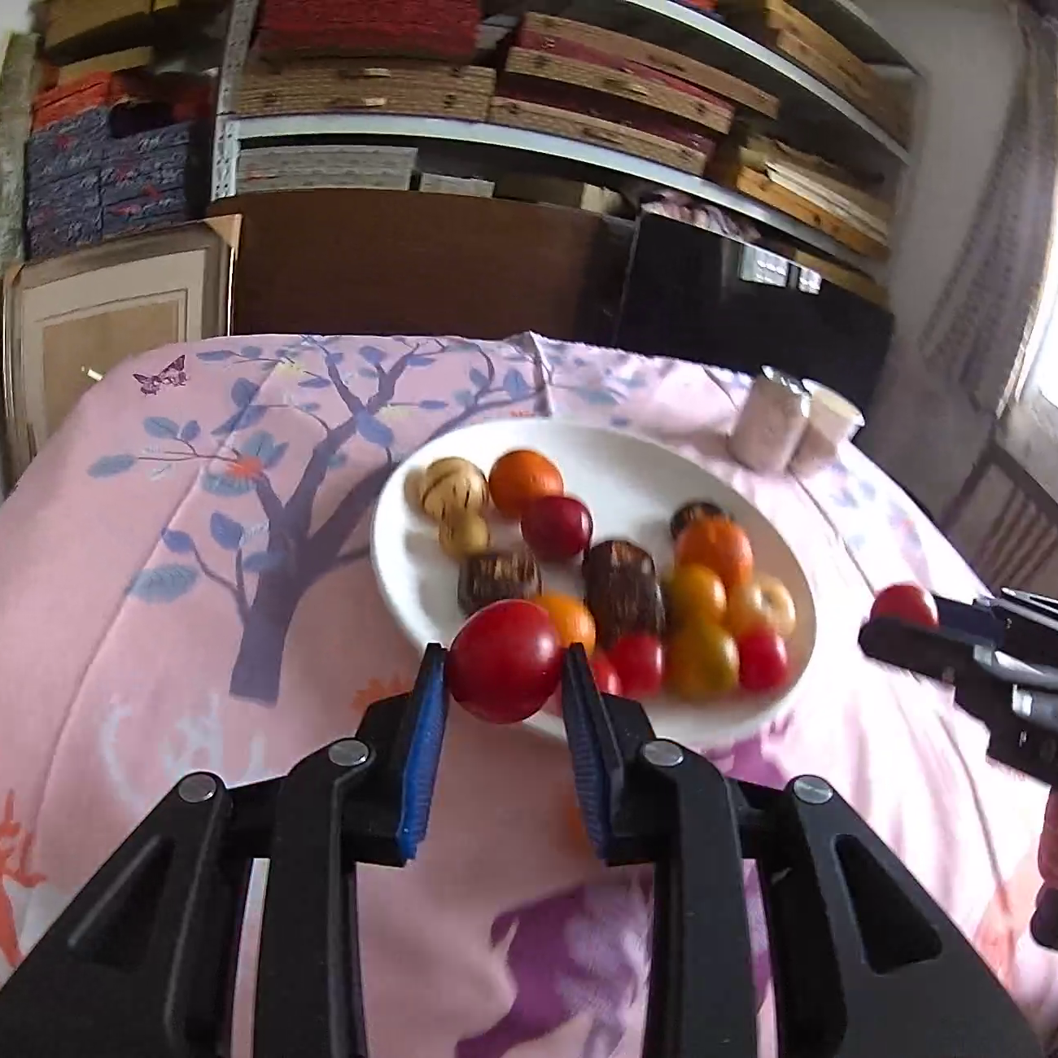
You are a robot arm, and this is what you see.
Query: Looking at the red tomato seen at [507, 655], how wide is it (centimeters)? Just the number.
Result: 2.6
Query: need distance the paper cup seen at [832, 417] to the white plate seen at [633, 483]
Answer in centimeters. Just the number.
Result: 23.8
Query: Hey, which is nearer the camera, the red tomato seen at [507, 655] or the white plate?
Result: red tomato
